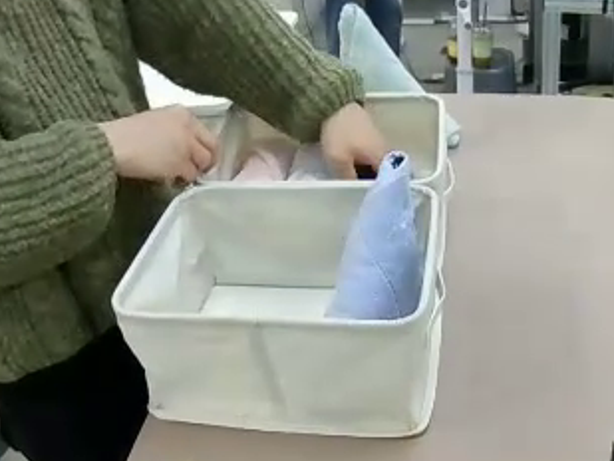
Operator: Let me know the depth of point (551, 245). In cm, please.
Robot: 84.9 cm.
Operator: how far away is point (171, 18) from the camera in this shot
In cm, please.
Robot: 80.9 cm.
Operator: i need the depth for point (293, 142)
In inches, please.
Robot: 38.5 in.
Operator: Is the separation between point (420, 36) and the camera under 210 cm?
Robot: No.
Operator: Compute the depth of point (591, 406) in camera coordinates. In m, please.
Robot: 0.637 m.
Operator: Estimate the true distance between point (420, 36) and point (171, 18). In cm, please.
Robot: 366.7 cm.
